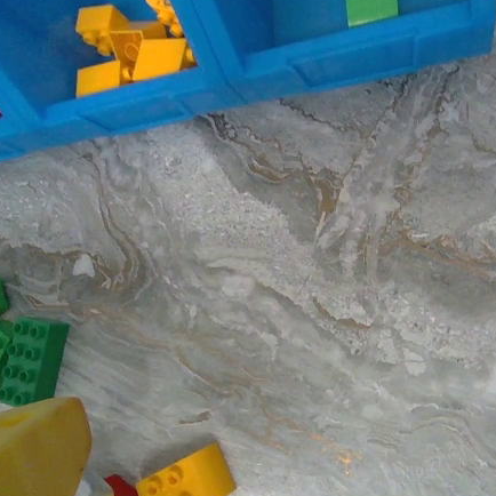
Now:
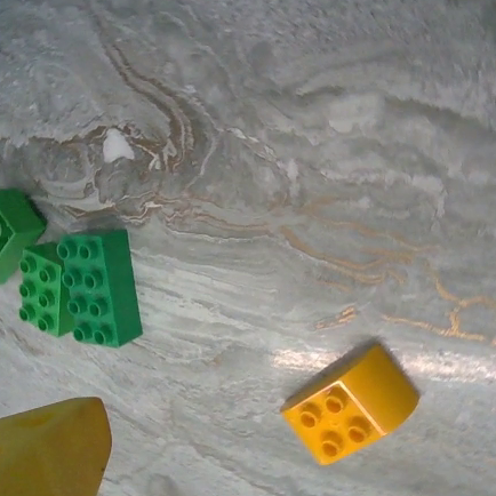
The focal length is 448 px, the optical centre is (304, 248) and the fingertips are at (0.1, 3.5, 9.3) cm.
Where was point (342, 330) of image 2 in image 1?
[197, 427]
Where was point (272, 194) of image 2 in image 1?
[176, 323]
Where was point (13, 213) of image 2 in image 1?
out of view
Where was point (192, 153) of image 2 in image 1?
[133, 284]
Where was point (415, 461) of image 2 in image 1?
out of view
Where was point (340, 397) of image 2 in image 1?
[178, 473]
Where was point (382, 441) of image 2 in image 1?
out of view
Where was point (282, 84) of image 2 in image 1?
[201, 257]
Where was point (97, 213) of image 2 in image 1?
[52, 307]
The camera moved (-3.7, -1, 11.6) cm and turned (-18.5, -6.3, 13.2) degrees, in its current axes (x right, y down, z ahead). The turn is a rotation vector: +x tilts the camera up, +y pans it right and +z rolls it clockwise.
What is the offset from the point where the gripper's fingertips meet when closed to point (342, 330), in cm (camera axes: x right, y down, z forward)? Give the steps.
Match in image 1: (197, 427)
Lens distortion: small
Without the rotation = (197, 427) rotated by (18.5, 6.3, -13.2) degrees = (278, 285)
Shift in x = 278 − 342 = -64 px
Pixels from centre = 278 − 304 = -26 px
Depth = (focal length × move right − pixels from centre × move ahead) ÷ shift = (448 × (-3.7) − (-26) × 11.6) ÷ (-64) = (-1657.6 − (-301.6)) ÷ (-64) = -1356 ÷ (-64) = 21.2 cm
Right of the camera = (x − centre x) × depth ÷ focal length = (342 − 304) × 21.2 ÷ 448 = 1.8 cm
Down from the camera = (y − centre y) × depth ÷ focal length = (330 − 248) × 21.2 ÷ 448 = 3.9 cm
Offset = (right, down, depth) − fingertips = (1.8, 3.9, 21.2) − (0.1, 3.5, 9.3) = (1.7, 0.4, 11.9) cm
Would the fingertips close on that exact spot? no
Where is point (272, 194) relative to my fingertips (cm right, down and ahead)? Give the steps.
Match in image 1: (176, 323)
Lens distortion: small
Without the rotation = (176, 323) rotated by (18.5, 6.3, -13.2) degrees = (232, 199)
Shift in x = 232 − 272 = -40 px
Pixels from centre = 232 − 304 = -72 px
Depth = (focal length × move right − pixels from centre × move ahead) ÷ shift = (448 × (-3.7) − (-72) × 11.6) ÷ (-40) = (-1657.6 − (-835.2)) ÷ (-40) = -822.4 ÷ (-40) = 20.6 cm
Right of the camera = (x − centre x) × depth ÷ focal length = (272 − 304) × 20.6 ÷ 448 = -1.5 cm
Down from the camera = (y − centre y) × depth ÷ focal length = (194 − 248) × 20.6 ÷ 448 = -2.5 cm
Offset = (right, down, depth) − fingertips = (-1.5, -2.5, 20.6) − (0.1, 3.5, 9.3) = (-1.6, -6.0, 11.3) cm
Would the fingertips close on that exact spot? no
